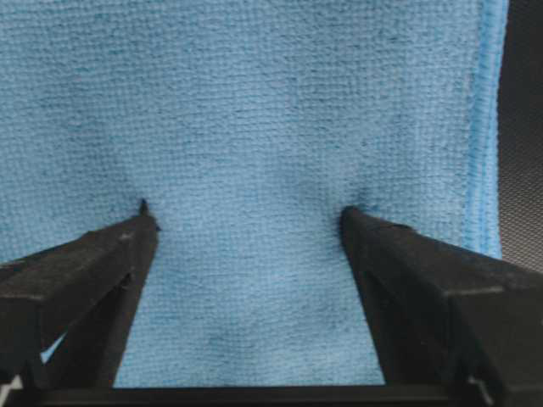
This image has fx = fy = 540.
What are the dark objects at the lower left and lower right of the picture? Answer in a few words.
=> The gripper's black fingers
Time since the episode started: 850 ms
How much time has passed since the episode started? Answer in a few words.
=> 850 ms
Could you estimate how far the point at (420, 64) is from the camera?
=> 0.125 m.
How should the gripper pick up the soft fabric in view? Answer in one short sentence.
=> Pinch a fold of the fabric gently between the fingers and lift it slowly.
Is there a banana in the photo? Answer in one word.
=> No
